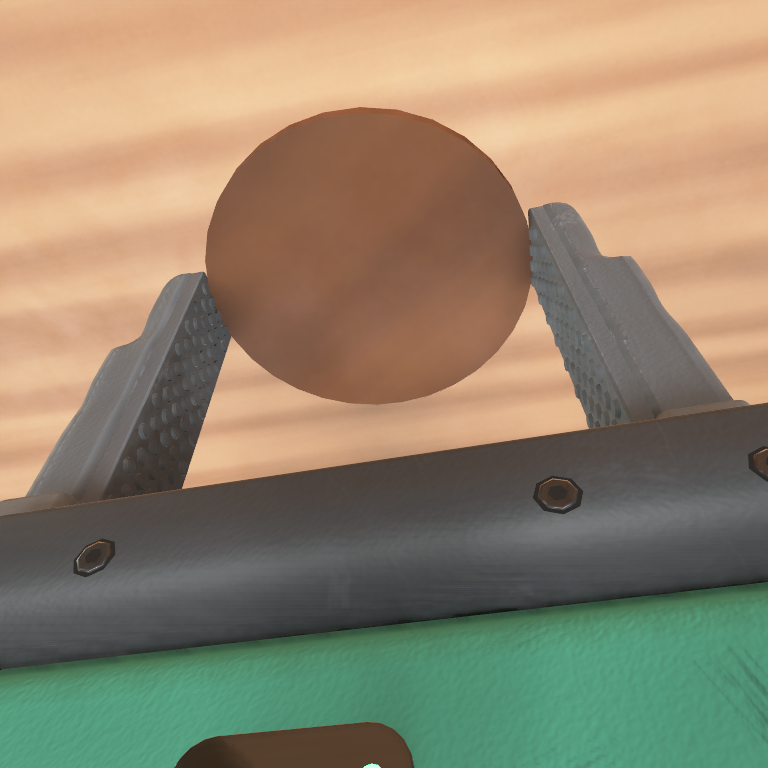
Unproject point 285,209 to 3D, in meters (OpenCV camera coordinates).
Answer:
(-0.022, -0.040, 0.135)

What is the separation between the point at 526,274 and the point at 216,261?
0.075 meters

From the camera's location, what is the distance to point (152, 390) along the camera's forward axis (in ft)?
0.373

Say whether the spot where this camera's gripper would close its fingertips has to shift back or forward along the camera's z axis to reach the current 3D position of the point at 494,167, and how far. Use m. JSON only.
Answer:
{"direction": "back", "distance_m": 0.021}

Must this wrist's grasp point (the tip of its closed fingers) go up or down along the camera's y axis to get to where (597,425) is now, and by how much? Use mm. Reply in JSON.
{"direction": "down", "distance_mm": 35}

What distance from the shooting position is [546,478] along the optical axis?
0.202 ft

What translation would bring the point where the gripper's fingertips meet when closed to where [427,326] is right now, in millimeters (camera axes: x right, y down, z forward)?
(15, 12, 5)

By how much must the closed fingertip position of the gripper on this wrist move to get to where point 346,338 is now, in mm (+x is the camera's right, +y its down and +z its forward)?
(-6, 15, 8)

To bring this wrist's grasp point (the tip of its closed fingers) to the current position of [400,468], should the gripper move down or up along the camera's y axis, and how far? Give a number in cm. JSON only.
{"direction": "down", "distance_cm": 3.7}

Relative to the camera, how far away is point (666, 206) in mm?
314

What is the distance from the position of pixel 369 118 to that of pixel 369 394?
75mm

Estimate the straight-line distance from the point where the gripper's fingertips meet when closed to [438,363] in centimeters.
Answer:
3.2

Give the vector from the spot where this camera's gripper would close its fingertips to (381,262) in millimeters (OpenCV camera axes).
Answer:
(3, -2, -6)

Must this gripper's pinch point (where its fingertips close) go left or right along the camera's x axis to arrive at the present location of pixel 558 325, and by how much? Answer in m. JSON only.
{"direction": "right", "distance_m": 0.039}

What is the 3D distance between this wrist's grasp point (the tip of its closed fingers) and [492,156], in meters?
0.178

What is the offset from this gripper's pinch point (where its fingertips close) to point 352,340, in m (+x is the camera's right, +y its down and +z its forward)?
(-0.005, 0.016, 0.008)

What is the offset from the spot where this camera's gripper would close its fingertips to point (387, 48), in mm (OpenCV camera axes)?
(5, -121, 114)

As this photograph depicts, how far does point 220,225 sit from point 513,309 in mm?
74

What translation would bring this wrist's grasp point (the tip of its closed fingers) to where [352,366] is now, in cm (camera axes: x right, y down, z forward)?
(-0.5, 2.3, 1.4)

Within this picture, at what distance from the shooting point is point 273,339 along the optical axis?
6.23 inches
